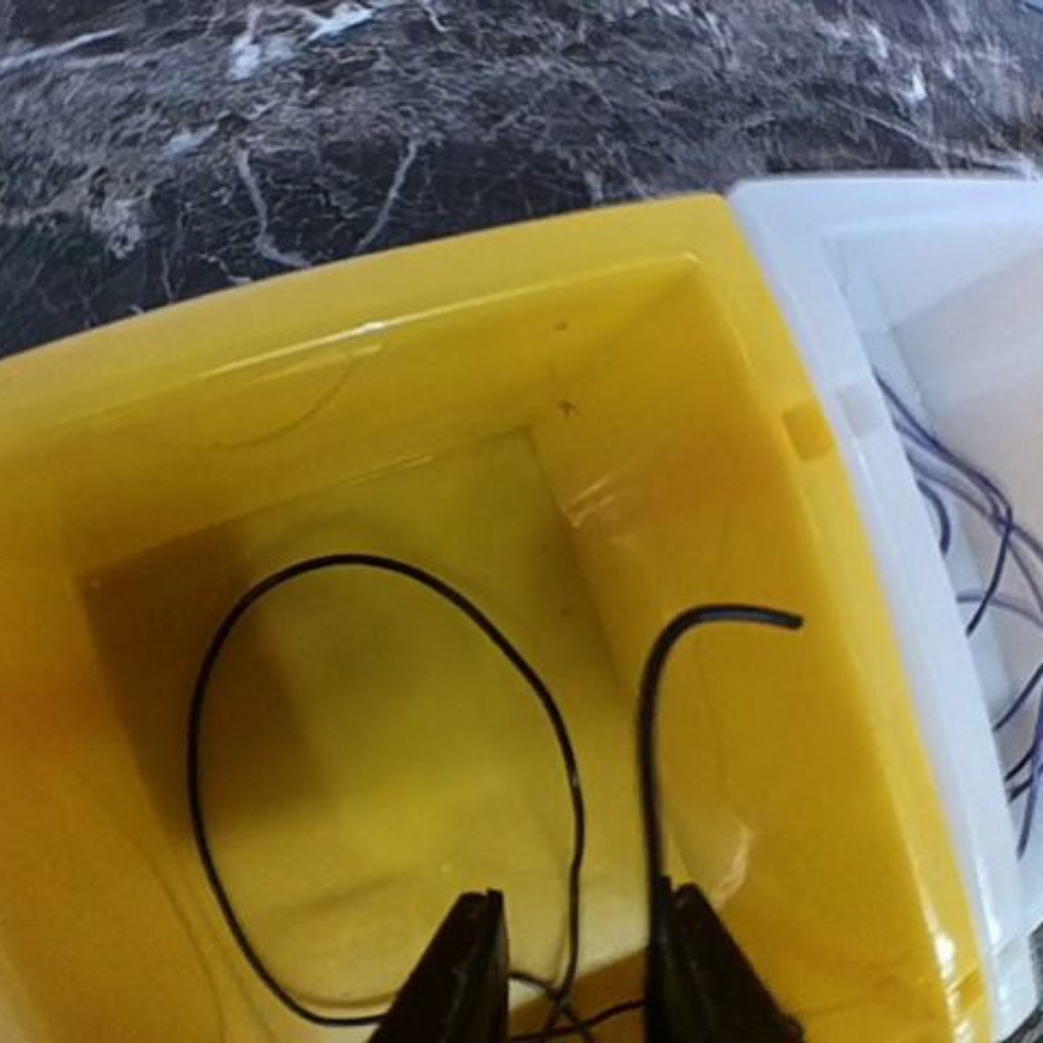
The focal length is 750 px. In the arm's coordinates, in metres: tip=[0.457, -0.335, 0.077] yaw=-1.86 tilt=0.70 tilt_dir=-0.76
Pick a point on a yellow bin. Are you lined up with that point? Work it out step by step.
Yellow bin: at (563, 413)
Where the gripper would land if lowered straight down: (579, 919)
Gap right in the image ≈ 0.011 m (measured in the arm's xy plane; from this camera angle, the point appears left of the landing spot)
Gap up in the image ≈ 0.083 m
Image right, in the arm's axes = (cos(yaw), sin(yaw)) = (cos(-1.86), sin(-1.86)) = (-0.285, -0.958)
Image up, in the arm's axes = (-sin(yaw), cos(yaw)) = (0.958, -0.285)
Move = gap right × image right + gap up × image up = 0.011 × (-0.285, -0.958) + 0.083 × (0.958, -0.285) = (0.076, -0.034) m
New position = tip + move = (0.457, -0.335) + (0.076, -0.034) = (0.533, -0.369) m
Distance to move = √(0.076² + (-0.034)²) = 0.083 m
Lined up (within 0.02 m)? 0.083 ≥ 0.02, so no
